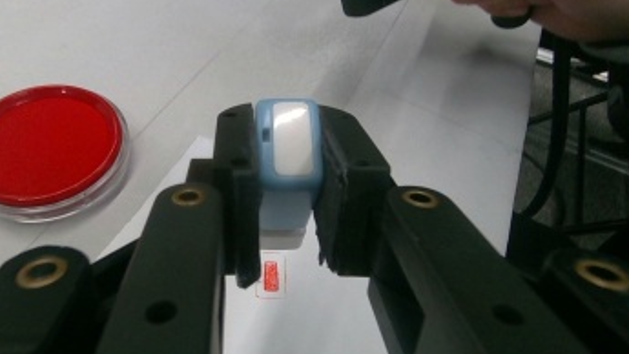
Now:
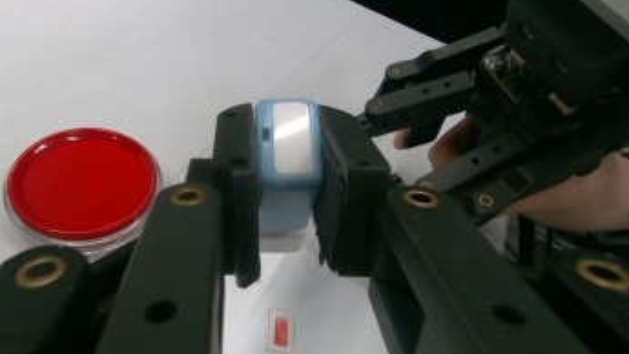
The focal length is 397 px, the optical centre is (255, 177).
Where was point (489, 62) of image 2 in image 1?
moved
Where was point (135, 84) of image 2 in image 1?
[95, 34]
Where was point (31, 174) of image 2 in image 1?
out of view
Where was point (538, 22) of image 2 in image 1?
moved
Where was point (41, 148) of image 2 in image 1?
out of view
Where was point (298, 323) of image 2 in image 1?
[289, 266]
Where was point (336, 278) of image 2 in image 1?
hidden
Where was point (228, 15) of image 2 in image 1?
out of view
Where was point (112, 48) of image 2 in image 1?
out of view
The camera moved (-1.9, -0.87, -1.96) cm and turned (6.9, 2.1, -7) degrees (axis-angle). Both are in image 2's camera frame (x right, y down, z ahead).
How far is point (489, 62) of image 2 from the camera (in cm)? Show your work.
Same point in image 1: it moved, so can't triangulate
Depth by eye ≈ 17.2 cm
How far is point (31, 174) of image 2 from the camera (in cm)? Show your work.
Same point in image 1: out of view, so can't triangulate
Depth by eye ≈ 20.8 cm
